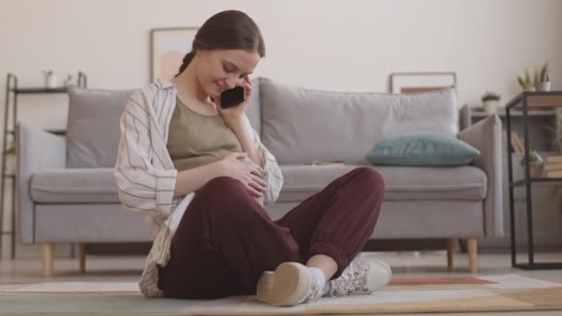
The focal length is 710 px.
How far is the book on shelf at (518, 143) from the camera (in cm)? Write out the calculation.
Endpoints: (515, 132), (518, 153)
True size: about 14.4 cm
Size in the image = sqrt((518 - 515)^2 + (153 - 132)^2) = 21 px
Distance = focal length * true size / size in the image = 710 * 14.4 / 21 = 486.9 cm
